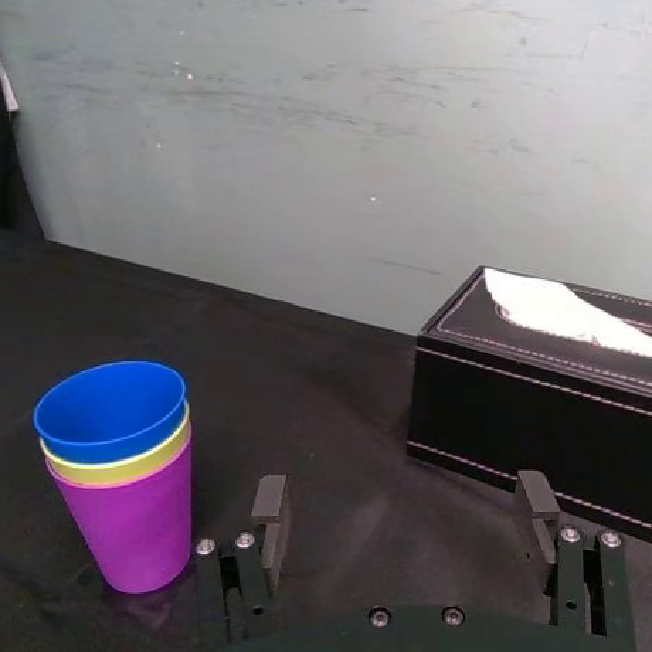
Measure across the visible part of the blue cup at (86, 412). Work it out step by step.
Real size: about 6.2 cm
Opposite edges: (34, 412), (184, 412)
Size in the image = 184 - 34 = 150 px
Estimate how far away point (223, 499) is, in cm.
33.7
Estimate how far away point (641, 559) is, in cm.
30.9
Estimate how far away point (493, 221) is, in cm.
70.4
